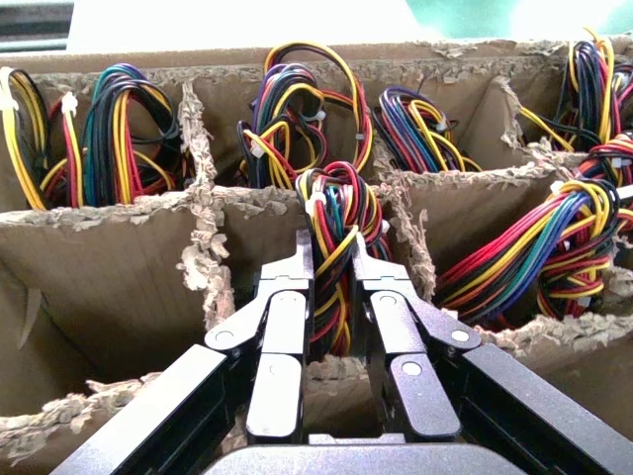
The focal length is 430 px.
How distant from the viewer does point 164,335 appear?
0.861ft

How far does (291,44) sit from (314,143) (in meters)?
0.054

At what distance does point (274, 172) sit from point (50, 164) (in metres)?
0.128

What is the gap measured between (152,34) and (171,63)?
0.540 m

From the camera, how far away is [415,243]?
201mm

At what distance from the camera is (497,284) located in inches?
7.88

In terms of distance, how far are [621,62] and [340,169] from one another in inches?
9.31

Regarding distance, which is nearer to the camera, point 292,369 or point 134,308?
point 292,369

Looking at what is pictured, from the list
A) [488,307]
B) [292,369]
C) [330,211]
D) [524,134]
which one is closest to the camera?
[292,369]

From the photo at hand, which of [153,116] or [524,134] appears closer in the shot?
[153,116]

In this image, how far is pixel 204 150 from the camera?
0.667 ft

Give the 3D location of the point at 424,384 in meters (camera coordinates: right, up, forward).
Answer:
(0.021, -0.028, 0.084)

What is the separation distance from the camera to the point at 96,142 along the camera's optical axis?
185mm

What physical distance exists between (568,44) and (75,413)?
1.061 ft

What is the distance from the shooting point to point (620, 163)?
22.2cm

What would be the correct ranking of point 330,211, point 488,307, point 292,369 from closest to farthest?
point 292,369 < point 330,211 < point 488,307

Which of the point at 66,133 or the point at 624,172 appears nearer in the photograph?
the point at 66,133

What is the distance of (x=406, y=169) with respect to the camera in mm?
230

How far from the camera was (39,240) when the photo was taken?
0.182 metres

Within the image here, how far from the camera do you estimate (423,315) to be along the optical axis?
109mm

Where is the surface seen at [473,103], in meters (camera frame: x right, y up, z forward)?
(0.101, 0.087, 0.282)

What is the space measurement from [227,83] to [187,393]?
19.3cm

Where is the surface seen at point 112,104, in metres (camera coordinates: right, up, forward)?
(-0.087, 0.057, 0.181)
